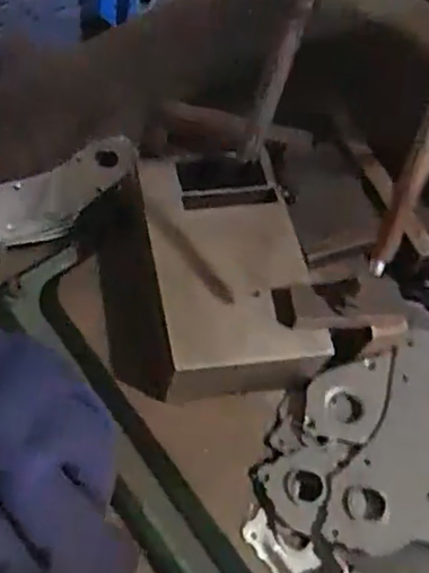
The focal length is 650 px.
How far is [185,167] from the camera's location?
0.55 meters

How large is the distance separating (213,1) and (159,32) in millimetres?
86

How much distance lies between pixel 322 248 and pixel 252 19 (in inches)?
14.94

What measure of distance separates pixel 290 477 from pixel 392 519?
0.227 feet

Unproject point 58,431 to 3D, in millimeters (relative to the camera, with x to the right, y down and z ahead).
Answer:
(-73, 64, 311)

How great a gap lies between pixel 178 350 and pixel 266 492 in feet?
0.39

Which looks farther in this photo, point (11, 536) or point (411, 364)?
point (411, 364)

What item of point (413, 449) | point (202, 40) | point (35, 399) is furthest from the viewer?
point (202, 40)

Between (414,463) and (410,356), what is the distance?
7.9 cm

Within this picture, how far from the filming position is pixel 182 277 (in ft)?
1.68

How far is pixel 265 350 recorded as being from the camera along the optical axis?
490 millimetres

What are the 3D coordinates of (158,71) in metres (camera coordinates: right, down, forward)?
(-0.077, -0.299, 0.872)

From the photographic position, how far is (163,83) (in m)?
0.88

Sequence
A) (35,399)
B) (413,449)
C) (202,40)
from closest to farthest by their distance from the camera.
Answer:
(35,399)
(413,449)
(202,40)

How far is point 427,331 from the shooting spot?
1.801ft

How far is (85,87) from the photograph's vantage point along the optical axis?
860mm

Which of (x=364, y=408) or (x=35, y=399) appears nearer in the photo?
(x=35, y=399)

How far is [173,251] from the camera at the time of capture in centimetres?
51.9

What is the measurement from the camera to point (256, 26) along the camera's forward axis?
82.1 cm

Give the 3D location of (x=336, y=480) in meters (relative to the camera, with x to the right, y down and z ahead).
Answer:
(0.079, 0.127, 0.510)

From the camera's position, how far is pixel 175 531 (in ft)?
1.76

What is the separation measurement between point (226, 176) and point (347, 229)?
126mm

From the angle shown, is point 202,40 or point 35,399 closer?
point 35,399
